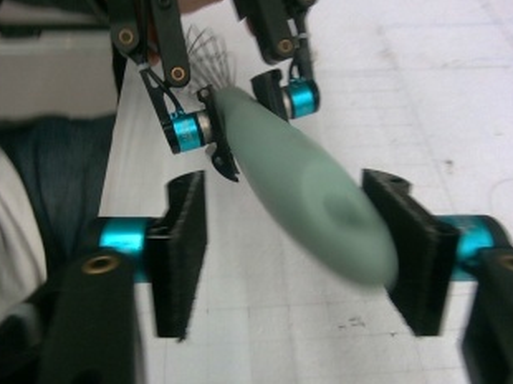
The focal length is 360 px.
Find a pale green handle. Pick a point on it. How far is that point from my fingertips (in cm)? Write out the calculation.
Where the fingertips would meet: pixel (274, 205), depth ≈ 11.2 cm
Pale green handle: pixel (308, 192), depth ≈ 8.1 cm
Ahead = object depth - fingertip depth = 8.1 - 11.2 = -3.1 cm
Right of the fingertips ≈ 0.5 cm
Down from the fingertips ≈ -0.5 cm
Straight-line distance = sqrt(ahead^2 + right^2 + down^2) = sqrt((-3.1)^2 + 0.5^2 + (-0.5)^2) = 3.2 cm
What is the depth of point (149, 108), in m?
0.30
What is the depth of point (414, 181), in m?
0.26
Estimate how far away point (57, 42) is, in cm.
130.8
